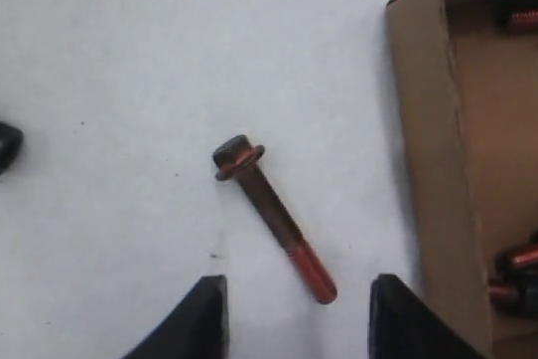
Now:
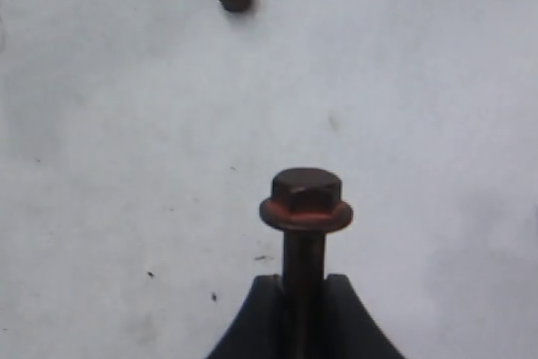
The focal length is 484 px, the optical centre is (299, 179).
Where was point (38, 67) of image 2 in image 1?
out of view
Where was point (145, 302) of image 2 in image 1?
out of view
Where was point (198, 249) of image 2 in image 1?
out of view
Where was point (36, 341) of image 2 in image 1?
out of view
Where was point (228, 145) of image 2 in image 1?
out of view
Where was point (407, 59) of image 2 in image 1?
out of view
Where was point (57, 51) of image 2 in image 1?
out of view
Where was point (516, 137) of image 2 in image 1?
out of view
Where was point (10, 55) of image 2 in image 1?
out of view
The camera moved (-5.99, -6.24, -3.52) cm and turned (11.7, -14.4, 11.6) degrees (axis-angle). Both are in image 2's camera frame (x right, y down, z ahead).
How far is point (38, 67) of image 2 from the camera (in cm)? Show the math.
In image 1: out of view, so can't triangulate
Depth by eye ≈ 24.7 cm
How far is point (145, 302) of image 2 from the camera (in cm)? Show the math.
In image 1: out of view, so can't triangulate
Depth by eye ≈ 23.6 cm
